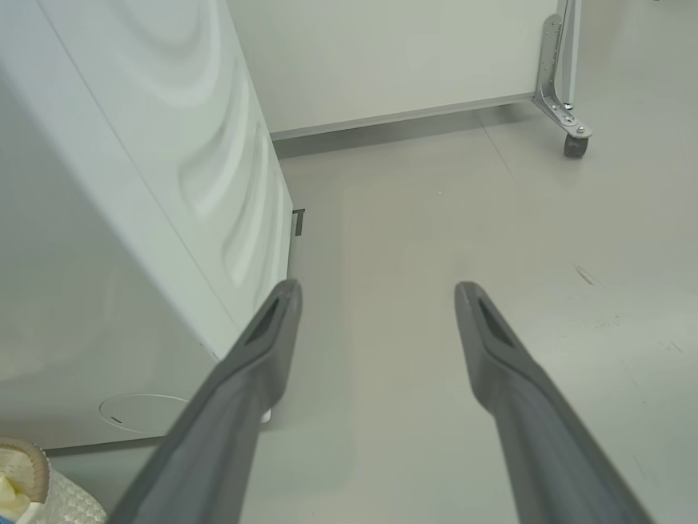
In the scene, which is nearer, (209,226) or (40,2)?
(40,2)

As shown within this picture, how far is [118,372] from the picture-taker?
0.37 m

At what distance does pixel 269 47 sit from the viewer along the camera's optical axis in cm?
75.4

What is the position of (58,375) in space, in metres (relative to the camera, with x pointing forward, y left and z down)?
(0.368, 0.271, 0.106)

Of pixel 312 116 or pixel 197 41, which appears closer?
pixel 197 41

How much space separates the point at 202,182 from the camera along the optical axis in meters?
0.39

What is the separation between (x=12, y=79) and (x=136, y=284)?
0.15 meters

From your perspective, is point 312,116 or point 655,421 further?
point 312,116

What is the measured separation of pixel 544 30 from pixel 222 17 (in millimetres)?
659

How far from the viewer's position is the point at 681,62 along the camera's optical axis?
3.383 feet

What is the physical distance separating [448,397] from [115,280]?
0.39m

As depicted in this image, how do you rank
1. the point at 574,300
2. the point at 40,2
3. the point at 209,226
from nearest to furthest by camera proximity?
1. the point at 40,2
2. the point at 209,226
3. the point at 574,300

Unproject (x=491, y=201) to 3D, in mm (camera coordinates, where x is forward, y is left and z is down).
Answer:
(739, -270, -115)

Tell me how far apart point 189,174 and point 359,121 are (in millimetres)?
593

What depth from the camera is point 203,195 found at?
0.39 meters

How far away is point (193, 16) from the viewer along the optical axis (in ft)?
1.35

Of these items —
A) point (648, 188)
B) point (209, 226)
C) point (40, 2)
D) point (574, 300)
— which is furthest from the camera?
point (648, 188)

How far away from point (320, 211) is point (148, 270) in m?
0.53

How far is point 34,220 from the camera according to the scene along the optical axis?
0.24 m

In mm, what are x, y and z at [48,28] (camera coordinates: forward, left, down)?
(212, 167, -129)

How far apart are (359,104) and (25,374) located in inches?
28.97

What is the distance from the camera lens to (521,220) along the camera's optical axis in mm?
692

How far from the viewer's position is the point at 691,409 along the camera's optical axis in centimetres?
43.2
